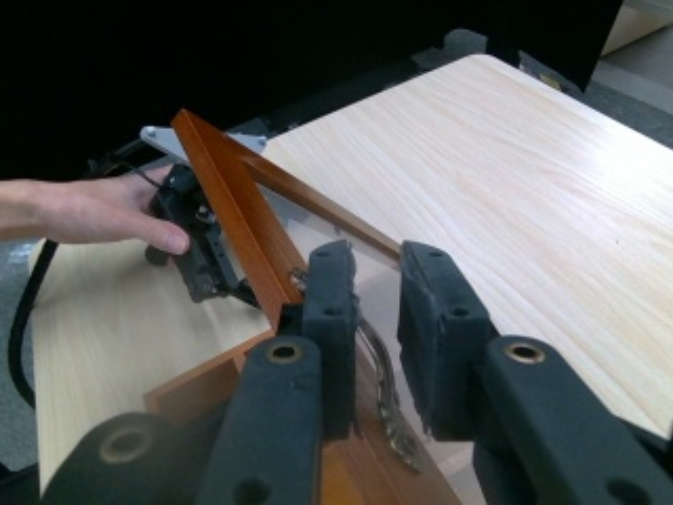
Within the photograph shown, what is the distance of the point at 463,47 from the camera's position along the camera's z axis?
1732 mm

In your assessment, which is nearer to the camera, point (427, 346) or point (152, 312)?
point (427, 346)

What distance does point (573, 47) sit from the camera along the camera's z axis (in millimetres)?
1386

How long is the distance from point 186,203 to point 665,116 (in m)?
1.652

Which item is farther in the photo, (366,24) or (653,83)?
(653,83)

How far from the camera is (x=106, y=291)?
0.426 m

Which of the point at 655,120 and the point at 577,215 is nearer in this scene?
the point at 577,215

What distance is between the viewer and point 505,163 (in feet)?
1.504

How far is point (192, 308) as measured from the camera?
0.398 metres

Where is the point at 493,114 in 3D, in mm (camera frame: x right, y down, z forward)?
(177, -156, 515)

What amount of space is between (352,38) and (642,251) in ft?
3.343

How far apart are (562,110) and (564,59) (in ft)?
3.715

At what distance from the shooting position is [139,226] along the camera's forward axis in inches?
13.22

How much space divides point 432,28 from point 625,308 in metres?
1.224

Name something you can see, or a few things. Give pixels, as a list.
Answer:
- metal clasp (385, 402)

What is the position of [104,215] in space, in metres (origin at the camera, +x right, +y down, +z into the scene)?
(-0.173, -0.027, 0.339)

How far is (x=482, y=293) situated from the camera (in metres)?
0.364

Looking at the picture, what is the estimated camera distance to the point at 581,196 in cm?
41.4
